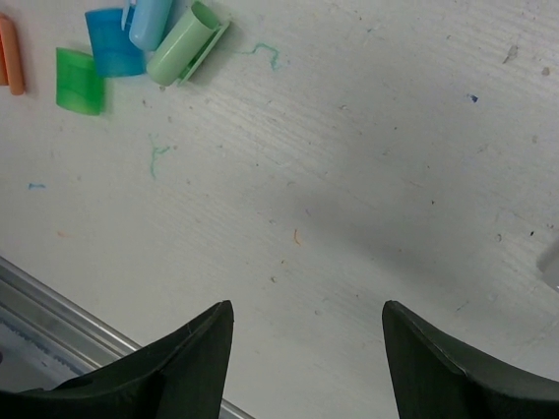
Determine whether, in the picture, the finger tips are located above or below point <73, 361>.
Above.

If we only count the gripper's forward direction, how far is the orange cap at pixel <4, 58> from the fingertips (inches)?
Approx. 6 inches.

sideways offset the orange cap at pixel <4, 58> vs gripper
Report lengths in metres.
Left 0.18 metres.

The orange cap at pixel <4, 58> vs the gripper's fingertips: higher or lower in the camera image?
Higher.

